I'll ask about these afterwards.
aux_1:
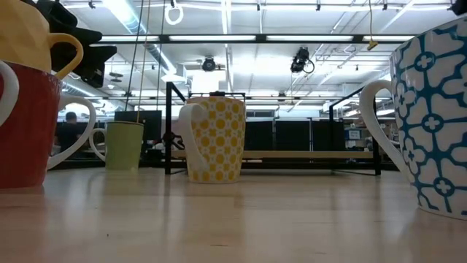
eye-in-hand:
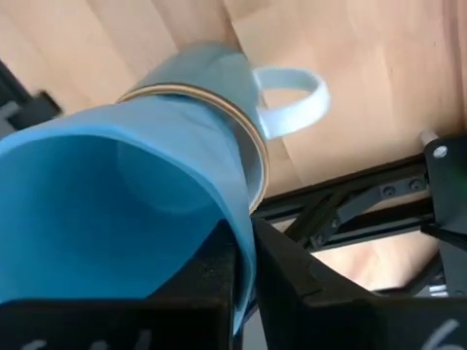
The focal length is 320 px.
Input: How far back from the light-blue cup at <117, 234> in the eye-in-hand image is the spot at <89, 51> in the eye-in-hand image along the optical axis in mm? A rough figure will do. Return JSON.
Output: {"answer_mm": 101}
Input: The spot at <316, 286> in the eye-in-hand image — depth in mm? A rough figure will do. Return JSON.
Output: {"answer_mm": 62}
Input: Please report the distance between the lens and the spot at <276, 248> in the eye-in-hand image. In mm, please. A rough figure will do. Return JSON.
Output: {"answer_mm": 82}
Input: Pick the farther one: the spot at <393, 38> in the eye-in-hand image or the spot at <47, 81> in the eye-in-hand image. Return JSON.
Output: {"answer": "spot at <47, 81> in the eye-in-hand image"}
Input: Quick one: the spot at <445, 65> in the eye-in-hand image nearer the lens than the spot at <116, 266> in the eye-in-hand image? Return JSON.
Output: {"answer": false}
